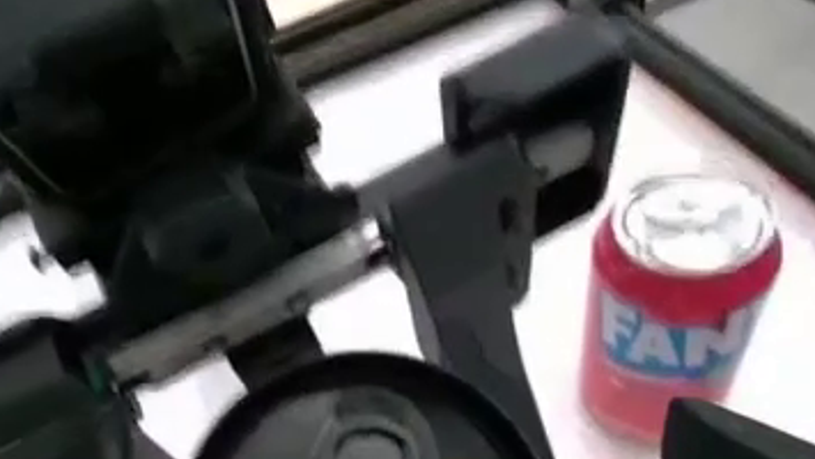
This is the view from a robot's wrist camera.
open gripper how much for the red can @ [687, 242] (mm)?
Looks like 65 millimeters.

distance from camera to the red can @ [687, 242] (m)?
0.263 meters, roughly.

